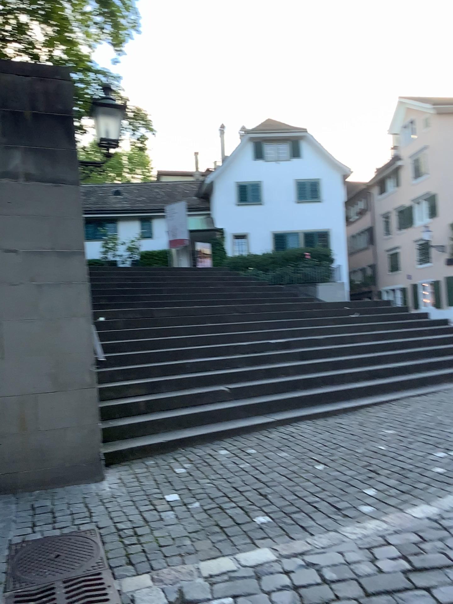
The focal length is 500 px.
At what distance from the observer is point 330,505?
3.39 metres

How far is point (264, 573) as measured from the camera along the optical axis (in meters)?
2.57

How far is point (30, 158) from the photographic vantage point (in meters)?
4.16

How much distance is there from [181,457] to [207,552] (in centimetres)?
163

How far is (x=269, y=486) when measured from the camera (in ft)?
12.3

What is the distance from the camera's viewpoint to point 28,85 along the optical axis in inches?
165

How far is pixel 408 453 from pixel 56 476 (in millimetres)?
2867

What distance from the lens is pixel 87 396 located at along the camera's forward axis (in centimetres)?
413

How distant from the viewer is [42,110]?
4.22 m

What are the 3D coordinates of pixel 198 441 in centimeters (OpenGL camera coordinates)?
(-26, -139, -478)

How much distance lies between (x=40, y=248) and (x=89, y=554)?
2381mm

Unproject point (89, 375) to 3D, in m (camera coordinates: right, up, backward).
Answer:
(-1.13, -0.66, -4.15)

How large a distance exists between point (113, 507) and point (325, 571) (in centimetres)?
160

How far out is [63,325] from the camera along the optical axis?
412 centimetres

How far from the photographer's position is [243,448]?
180 inches

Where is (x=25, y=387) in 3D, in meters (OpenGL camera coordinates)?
(-1.59, -0.73, -3.98)

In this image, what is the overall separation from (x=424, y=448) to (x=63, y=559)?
116 inches
